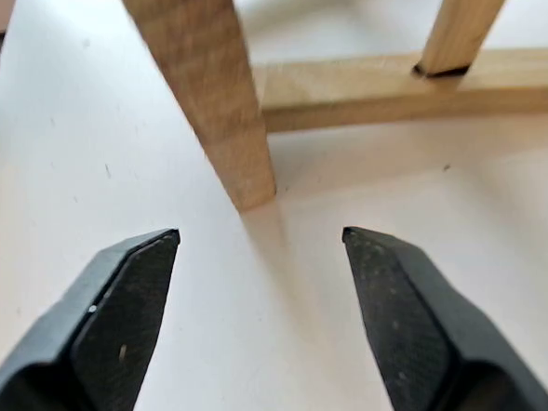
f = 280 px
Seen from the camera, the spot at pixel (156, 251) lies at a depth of 8.2 centimeters.
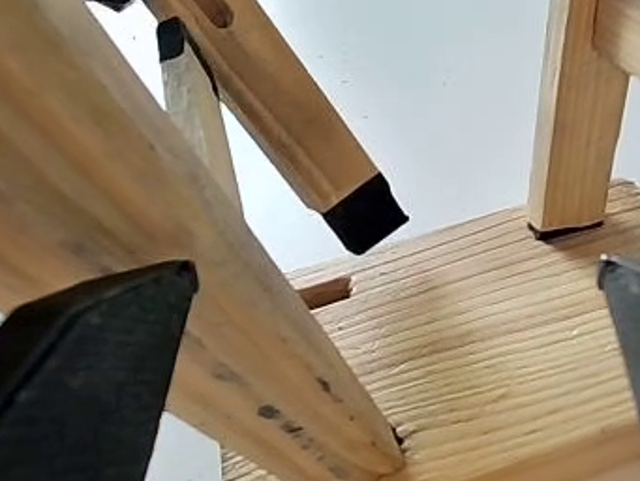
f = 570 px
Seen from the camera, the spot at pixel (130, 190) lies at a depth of 10.4 centimeters.
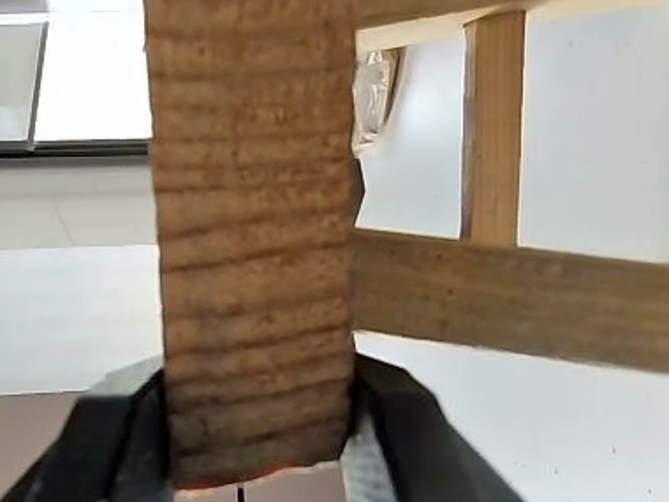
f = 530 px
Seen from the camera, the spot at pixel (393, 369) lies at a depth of 8.6 centimeters.
